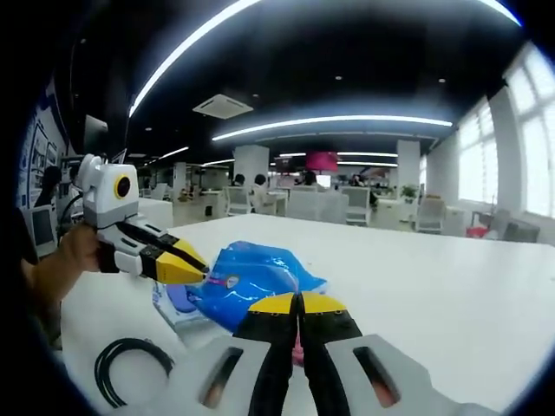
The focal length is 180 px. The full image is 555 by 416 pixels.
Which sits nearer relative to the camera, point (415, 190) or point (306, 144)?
point (415, 190)

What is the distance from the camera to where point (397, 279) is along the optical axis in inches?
14.71

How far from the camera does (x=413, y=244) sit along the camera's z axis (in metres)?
0.617

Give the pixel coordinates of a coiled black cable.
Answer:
[130, 368]

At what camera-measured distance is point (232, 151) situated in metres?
4.662

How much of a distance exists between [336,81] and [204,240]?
2.975 meters

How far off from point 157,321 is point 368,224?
271.4cm

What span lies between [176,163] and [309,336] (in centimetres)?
581.6

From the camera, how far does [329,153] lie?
335.6cm

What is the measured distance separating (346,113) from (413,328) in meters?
4.040

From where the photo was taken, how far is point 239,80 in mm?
2291

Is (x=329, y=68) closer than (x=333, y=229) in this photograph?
No

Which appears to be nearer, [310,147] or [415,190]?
[415,190]

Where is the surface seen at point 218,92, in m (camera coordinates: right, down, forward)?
(-1.313, -2.070, 2.532)

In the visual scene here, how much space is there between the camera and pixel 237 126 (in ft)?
13.351

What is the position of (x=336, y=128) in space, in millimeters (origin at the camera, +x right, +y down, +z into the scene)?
(1078, -2124, 4351)

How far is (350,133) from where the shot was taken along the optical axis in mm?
4487

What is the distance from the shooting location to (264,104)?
3150mm
